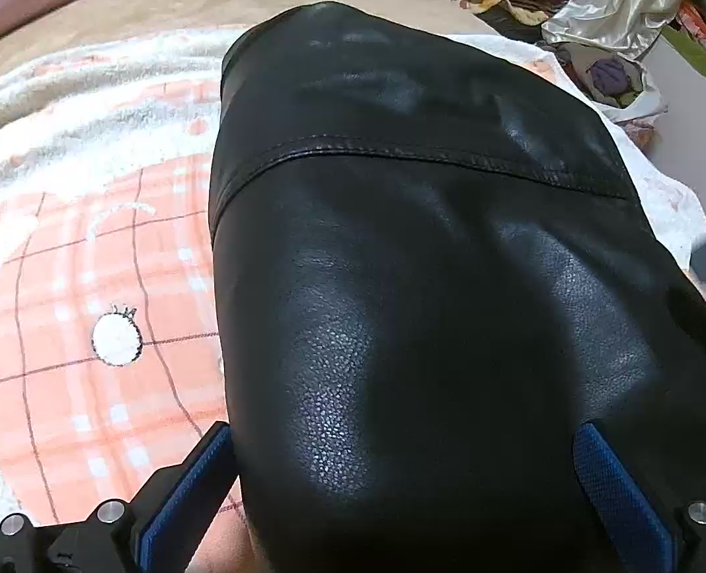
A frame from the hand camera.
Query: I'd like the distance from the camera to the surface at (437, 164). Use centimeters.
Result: 11.8 centimeters
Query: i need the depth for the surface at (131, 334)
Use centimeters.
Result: 16.7 centimeters
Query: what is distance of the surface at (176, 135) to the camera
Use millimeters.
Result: 262 millimeters
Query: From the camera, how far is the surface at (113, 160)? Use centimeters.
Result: 23.8 centimeters
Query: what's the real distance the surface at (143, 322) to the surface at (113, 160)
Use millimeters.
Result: 141 millimeters
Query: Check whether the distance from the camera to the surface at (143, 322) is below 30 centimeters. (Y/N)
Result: Y
